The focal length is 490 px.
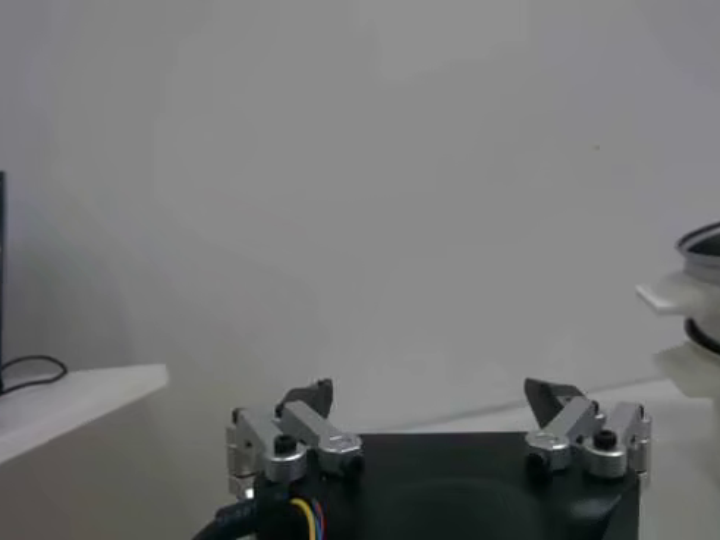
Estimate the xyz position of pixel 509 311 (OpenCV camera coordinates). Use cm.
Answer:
(20.6, 5.7, 64.8)

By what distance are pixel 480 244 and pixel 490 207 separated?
0.051 metres

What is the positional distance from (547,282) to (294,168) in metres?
0.380

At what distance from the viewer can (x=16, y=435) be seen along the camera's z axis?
1.190 feet

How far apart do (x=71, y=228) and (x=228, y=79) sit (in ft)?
1.059

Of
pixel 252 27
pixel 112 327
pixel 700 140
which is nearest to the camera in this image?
pixel 700 140

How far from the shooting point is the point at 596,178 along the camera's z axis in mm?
606

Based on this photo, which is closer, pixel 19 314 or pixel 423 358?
pixel 423 358

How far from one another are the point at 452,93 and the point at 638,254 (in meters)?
0.324

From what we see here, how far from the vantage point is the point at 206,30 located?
678 mm

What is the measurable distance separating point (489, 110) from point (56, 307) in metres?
0.695

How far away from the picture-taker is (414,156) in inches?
25.46

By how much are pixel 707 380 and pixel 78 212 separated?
2.618 feet

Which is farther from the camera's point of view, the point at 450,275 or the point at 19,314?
the point at 19,314

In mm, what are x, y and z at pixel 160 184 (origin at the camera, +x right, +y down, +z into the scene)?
(-283, -122, 717)

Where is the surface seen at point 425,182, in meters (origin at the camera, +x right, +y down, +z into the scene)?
(0.090, -0.117, 0.648)

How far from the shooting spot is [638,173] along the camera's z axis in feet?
1.955

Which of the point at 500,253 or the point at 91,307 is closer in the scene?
the point at 500,253

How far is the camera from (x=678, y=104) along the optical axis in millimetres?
577

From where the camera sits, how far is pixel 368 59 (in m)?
0.642

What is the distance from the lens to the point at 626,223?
60.6 cm

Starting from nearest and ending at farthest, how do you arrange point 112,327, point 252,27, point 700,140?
point 700,140, point 252,27, point 112,327

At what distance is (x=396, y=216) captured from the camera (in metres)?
0.661
